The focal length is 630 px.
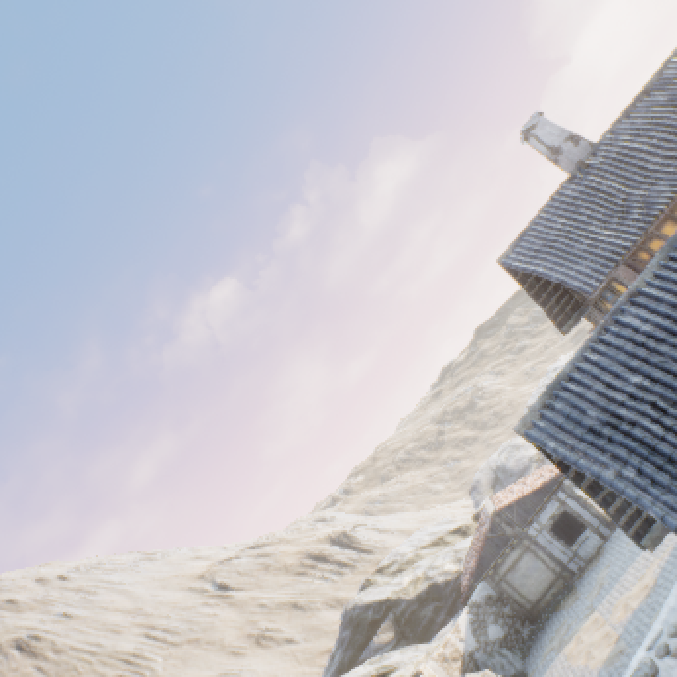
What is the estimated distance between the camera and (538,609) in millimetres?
28641

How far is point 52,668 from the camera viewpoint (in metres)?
66.6

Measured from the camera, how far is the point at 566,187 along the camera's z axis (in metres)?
20.4

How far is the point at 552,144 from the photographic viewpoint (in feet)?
69.2

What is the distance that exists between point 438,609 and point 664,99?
31.9 metres

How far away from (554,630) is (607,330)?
2075 centimetres

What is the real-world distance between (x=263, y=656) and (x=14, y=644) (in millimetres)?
32193

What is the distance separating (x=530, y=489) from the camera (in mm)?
29600

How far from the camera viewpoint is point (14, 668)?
225 ft

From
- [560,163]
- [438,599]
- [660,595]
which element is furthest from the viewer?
[438,599]

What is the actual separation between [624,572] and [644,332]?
17750mm

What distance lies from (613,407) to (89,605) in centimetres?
8434

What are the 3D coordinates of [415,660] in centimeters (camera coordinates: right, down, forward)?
(331, 1375, 2743)

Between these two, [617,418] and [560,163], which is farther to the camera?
[560,163]

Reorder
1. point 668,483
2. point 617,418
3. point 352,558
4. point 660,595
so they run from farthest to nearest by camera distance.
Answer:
1. point 352,558
2. point 660,595
3. point 617,418
4. point 668,483

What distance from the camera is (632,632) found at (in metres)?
19.0

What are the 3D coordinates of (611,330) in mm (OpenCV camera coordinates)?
(4215, -147, 9665)

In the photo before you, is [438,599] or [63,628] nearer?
[438,599]

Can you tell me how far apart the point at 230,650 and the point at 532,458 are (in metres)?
35.6

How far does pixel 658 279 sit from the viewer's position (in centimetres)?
969

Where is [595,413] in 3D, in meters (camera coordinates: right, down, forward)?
(3.73, 1.05, 9.10)

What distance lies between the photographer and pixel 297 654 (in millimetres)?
58294

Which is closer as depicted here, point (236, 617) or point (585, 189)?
point (585, 189)
